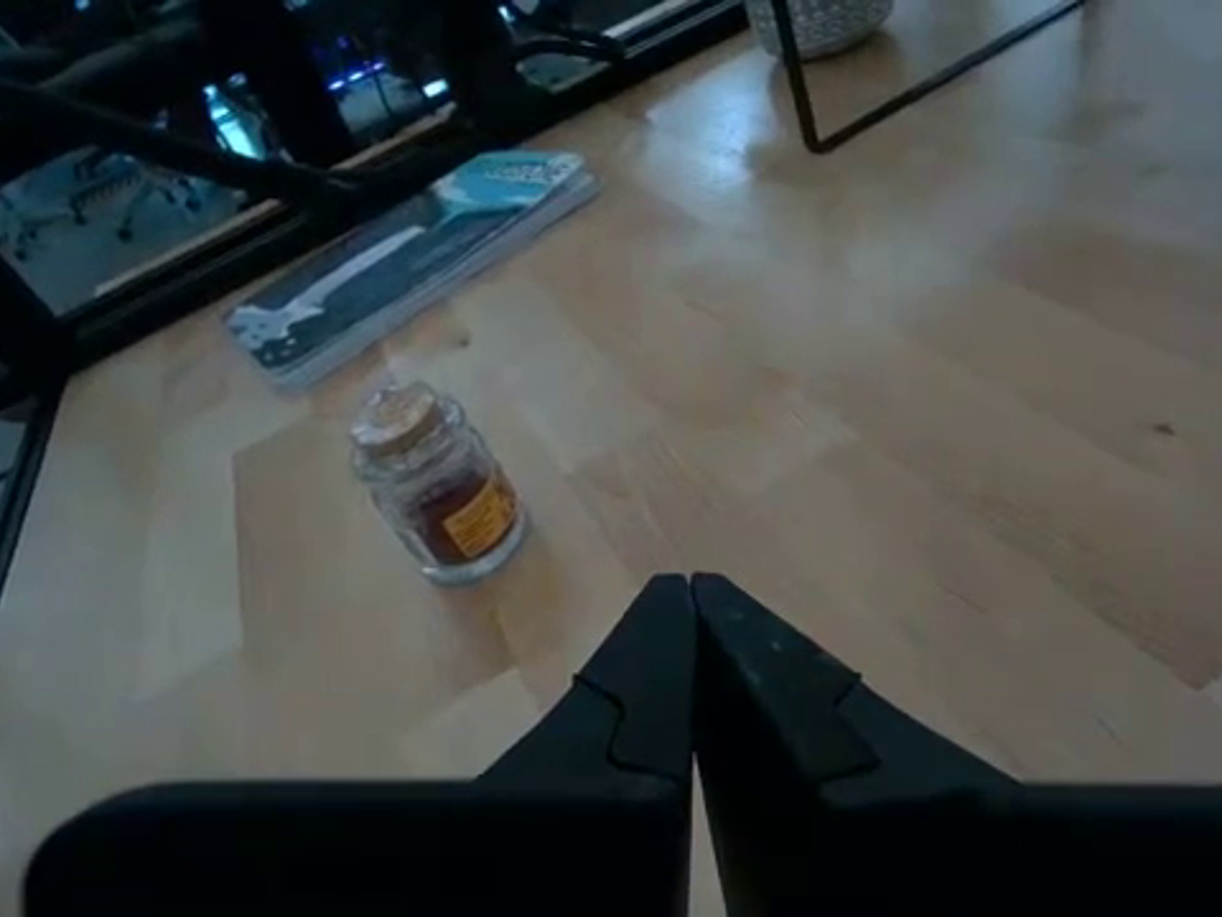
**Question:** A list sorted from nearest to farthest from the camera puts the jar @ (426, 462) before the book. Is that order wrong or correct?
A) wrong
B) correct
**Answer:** B)

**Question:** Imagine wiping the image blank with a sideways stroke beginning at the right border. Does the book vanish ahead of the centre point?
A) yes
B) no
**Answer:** B)

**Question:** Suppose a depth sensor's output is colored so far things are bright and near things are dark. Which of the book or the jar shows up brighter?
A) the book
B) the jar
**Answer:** A)

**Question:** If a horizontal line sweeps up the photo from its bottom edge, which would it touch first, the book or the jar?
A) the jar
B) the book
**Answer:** A)

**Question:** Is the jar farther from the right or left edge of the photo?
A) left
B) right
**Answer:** B)

